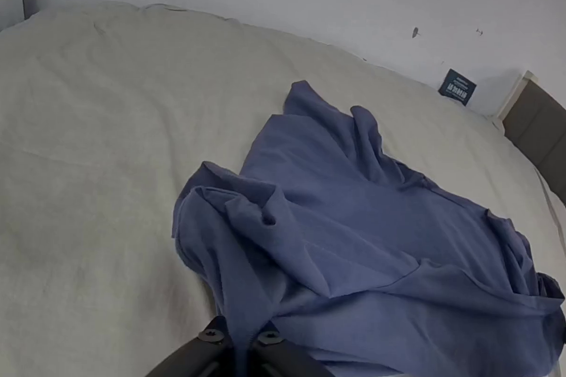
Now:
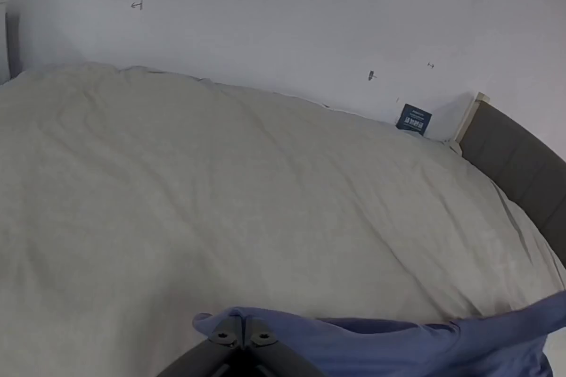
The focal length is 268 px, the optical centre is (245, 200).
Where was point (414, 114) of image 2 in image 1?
[457, 81]
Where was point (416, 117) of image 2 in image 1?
[460, 85]
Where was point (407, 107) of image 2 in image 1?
[451, 73]
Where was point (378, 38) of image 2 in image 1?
out of view
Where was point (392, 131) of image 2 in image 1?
[435, 95]
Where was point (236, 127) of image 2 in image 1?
[261, 64]
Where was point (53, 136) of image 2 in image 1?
[51, 68]
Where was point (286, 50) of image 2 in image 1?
out of view
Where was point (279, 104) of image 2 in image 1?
[313, 49]
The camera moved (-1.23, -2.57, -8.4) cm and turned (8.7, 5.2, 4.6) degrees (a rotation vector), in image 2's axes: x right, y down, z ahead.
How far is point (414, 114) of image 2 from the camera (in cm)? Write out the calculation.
Same point in image 1: (457, 81)
Lens distortion: too large to triangulate
Depth by eye ≈ 106.2 cm
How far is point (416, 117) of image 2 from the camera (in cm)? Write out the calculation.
Same point in image 1: (460, 85)
Lens distortion: too large to triangulate
Depth by eye ≈ 107.0 cm
